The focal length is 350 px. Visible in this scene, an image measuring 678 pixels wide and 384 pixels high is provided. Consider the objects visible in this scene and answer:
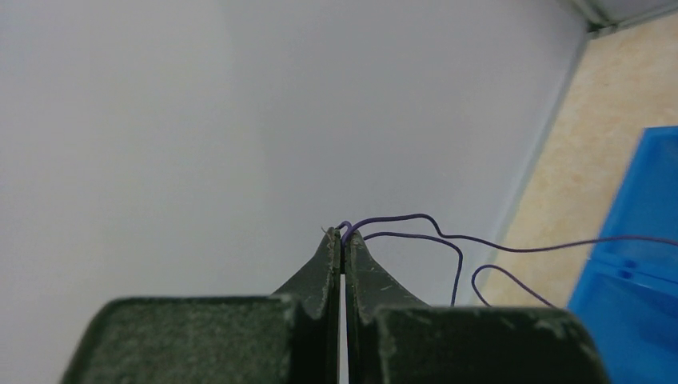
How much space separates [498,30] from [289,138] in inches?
16.09

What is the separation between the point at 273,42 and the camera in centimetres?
45.9

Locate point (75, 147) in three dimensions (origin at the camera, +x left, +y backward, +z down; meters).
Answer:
(0.307, -0.390, -0.051)

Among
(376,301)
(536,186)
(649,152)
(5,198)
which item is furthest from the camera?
(536,186)

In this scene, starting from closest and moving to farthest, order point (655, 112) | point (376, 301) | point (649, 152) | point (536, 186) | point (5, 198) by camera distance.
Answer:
point (376, 301)
point (649, 152)
point (5, 198)
point (655, 112)
point (536, 186)

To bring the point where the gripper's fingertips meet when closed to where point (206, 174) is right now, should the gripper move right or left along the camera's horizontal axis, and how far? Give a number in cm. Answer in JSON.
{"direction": "left", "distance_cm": 17.8}

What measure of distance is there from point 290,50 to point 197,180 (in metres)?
0.213

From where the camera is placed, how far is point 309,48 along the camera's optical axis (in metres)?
0.477

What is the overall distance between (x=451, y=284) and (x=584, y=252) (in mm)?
207

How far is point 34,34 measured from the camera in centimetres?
36.7

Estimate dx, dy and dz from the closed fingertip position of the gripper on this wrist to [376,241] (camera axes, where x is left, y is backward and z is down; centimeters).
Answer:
(-5.0, -39.0, 5.7)

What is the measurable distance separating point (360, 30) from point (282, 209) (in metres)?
0.282

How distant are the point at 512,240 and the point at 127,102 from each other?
1.941 feet

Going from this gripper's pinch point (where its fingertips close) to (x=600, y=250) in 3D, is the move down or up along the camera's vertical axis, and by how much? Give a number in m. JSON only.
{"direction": "down", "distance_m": 0.039}

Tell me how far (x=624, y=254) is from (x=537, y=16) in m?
0.467

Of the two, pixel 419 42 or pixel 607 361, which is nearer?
pixel 607 361

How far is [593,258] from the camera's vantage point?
0.343 metres

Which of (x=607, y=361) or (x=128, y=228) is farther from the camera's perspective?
(x=128, y=228)

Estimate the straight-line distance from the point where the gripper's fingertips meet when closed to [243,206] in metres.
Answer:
0.344

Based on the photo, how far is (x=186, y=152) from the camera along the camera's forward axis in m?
0.433

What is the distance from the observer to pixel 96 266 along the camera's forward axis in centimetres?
40.9

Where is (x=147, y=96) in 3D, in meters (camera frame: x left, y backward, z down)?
(0.237, -0.412, -0.115)

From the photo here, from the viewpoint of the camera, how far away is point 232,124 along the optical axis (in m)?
0.450

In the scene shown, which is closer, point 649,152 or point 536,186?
point 649,152

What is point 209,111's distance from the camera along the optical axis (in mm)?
439

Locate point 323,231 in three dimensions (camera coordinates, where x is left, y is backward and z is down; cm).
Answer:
(3.1, -50.8, 5.8)

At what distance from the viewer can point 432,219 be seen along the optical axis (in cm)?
57.1
